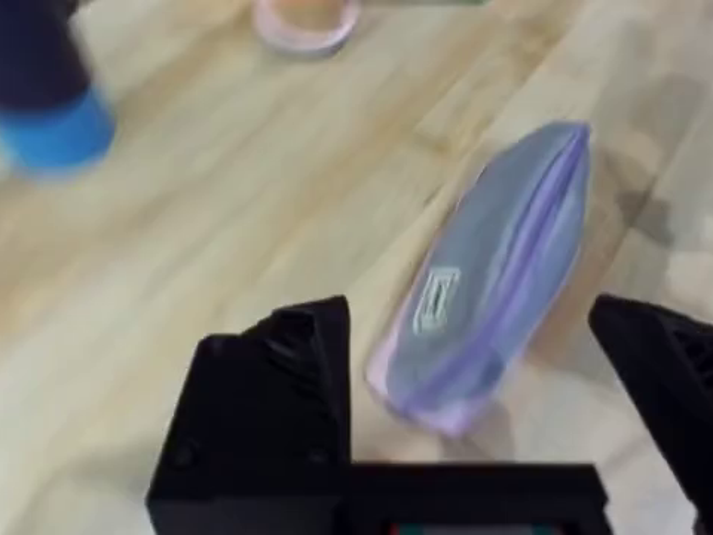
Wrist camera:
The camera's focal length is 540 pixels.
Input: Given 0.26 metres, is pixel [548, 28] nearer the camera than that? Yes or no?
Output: No
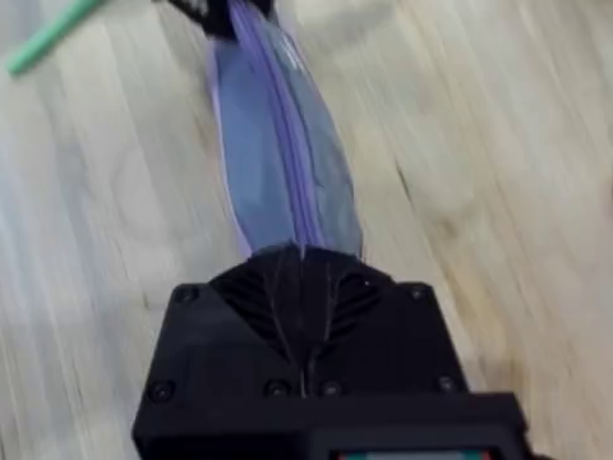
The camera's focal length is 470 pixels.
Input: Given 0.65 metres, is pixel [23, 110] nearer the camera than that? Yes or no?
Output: Yes
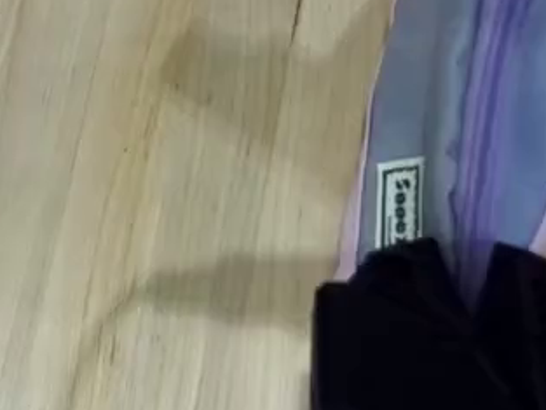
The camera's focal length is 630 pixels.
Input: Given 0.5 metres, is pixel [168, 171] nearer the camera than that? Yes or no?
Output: Yes
